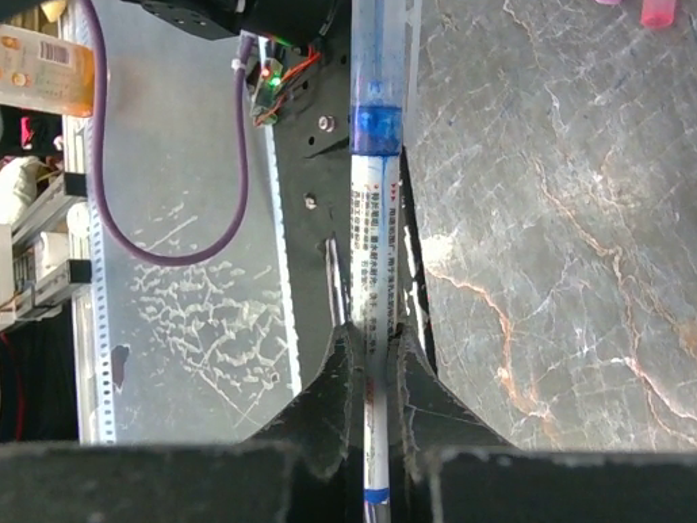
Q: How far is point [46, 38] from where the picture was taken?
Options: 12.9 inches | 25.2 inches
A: 25.2 inches
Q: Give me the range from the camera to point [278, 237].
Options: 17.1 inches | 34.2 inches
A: 17.1 inches
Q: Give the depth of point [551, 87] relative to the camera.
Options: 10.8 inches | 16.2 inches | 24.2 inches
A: 10.8 inches
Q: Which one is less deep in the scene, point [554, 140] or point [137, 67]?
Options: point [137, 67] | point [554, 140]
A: point [554, 140]
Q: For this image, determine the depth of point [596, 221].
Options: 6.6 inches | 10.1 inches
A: 10.1 inches
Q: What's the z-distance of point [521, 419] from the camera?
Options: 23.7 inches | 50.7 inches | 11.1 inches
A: 11.1 inches
